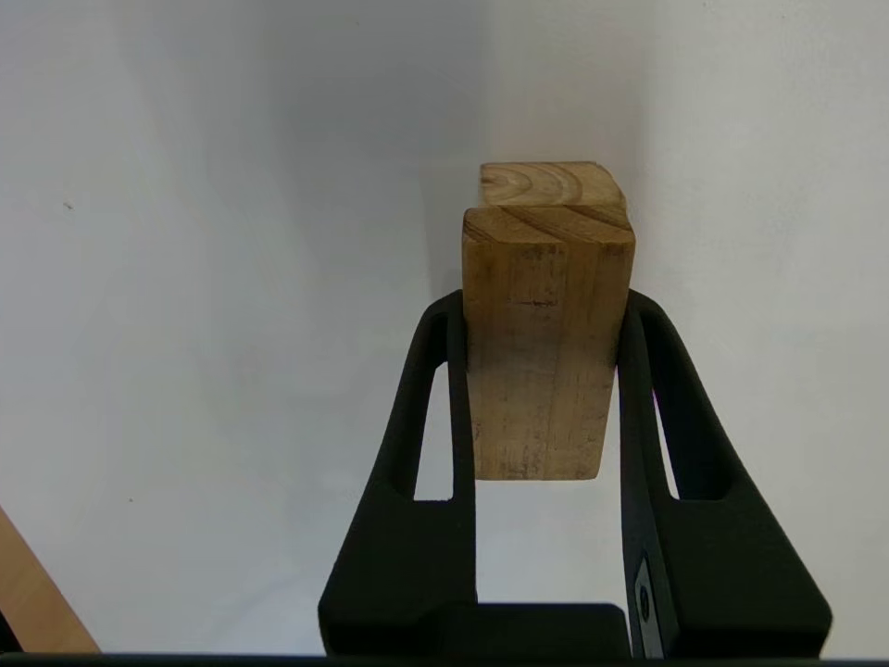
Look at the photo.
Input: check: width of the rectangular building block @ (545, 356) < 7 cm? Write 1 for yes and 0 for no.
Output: 1
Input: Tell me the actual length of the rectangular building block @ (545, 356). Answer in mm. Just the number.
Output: 73
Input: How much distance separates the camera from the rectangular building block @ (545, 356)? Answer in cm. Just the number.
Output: 12.4
